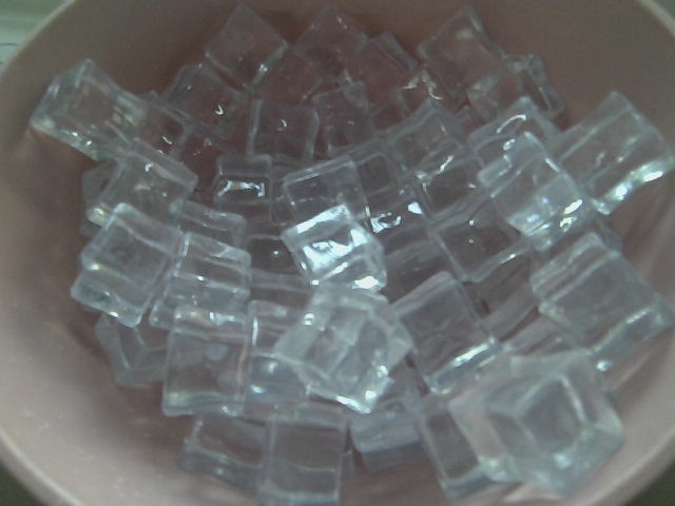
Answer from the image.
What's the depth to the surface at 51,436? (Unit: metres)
It's 0.138 metres away.
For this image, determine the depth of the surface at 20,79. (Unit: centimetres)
The depth is 18.9 centimetres.
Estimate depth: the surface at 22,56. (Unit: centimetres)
It's 18.9 centimetres away.
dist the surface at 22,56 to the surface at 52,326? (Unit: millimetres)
Estimated: 105 millimetres.
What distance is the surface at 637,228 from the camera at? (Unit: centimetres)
17.6 centimetres.
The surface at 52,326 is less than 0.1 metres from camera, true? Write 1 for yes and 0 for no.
0
